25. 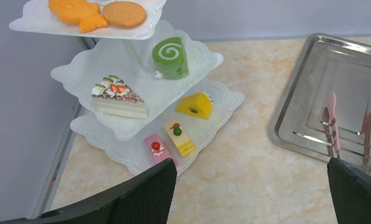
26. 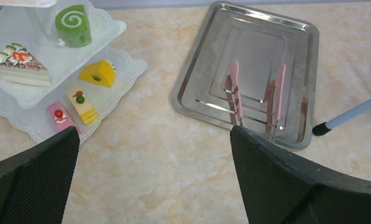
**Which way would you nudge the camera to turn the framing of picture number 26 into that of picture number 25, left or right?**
left

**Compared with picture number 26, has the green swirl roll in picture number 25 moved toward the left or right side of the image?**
right

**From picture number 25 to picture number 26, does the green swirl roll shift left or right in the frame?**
left

